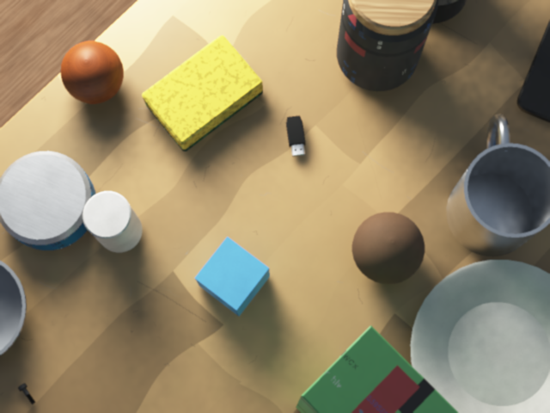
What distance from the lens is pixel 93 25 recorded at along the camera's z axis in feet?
5.358

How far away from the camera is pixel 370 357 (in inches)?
21.73

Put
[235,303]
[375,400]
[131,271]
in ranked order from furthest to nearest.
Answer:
[131,271] → [235,303] → [375,400]

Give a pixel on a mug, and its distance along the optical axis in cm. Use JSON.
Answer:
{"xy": [500, 195], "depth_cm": 85.7}

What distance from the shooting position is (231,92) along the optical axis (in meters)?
0.858

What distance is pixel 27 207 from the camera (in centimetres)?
82.7

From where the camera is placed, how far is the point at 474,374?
821 millimetres

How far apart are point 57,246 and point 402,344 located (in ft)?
1.040

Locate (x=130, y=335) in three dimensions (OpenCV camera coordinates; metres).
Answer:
(-0.128, 0.113, 0.836)

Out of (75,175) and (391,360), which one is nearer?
(391,360)

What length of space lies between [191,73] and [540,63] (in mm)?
324

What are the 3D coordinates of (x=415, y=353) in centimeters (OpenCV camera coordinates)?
(12.0, 12.5, 80.8)

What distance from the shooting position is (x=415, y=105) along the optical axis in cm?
88.2

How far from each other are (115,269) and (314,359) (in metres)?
0.195

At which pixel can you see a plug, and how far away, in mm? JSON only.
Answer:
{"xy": [296, 135], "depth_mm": 866}

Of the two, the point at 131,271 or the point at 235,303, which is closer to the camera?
the point at 235,303

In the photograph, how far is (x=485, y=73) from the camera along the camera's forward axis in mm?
888

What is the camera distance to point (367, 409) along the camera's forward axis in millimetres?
545

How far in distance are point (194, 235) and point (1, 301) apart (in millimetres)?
181
